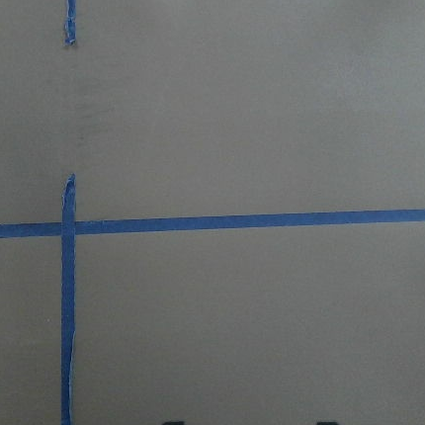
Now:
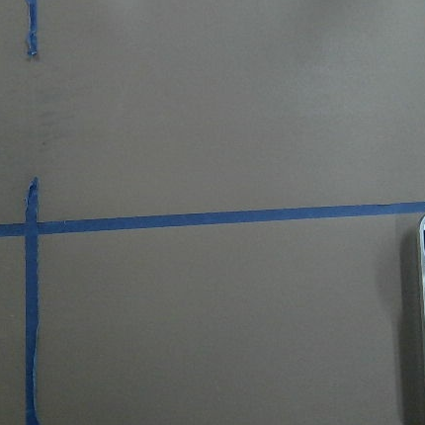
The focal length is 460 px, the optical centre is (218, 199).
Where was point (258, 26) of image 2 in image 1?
[310, 12]
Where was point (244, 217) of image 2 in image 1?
[293, 220]
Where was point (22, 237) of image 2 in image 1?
[59, 237]
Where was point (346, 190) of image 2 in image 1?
[403, 192]
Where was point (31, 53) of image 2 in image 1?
[69, 41]
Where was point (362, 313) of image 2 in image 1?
[419, 327]
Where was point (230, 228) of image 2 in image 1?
[278, 232]
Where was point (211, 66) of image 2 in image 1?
[259, 56]
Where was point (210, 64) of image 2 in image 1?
[258, 54]
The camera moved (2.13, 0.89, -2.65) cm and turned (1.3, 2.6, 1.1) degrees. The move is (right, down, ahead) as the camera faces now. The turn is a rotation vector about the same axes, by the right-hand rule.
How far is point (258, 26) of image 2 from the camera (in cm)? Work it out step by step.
Same point in image 1: (310, 12)
Lens distortion: small
Corrected for the turn = (310, 12) rotated by (-1.3, -2.6, -1.1) degrees = (284, 24)
Disparity in x = 284 − 258 = 26 px
Pixels from centre = 284 − 218 = 66 px
Depth = (focal length × move right − pixels from centre × move ahead) ÷ disparity = (460 × 2.13 − 66 × (-2.65)) ÷ 26 = (979.8 − (-174.9)) ÷ 26 = 1154.7 ÷ 26 = 44.4 cm
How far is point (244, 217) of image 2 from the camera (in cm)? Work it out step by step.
Same point in image 1: (293, 220)
Lens distortion: small
Corrected for the turn = (293, 220) rotated by (-1.3, -2.6, -1.1) degrees = (272, 229)
Disparity in x = 272 − 244 = 28 px
Pixels from centre = 272 − 218 = 54 px
Depth = (focal length × move right − pixels from centre × move ahead) ÷ disparity = (460 × 2.13 − 54 × (-2.65)) ÷ 28 = (979.8 − (-143.1)) ÷ 28 = 1122.9 ÷ 28 = 40.1 cm
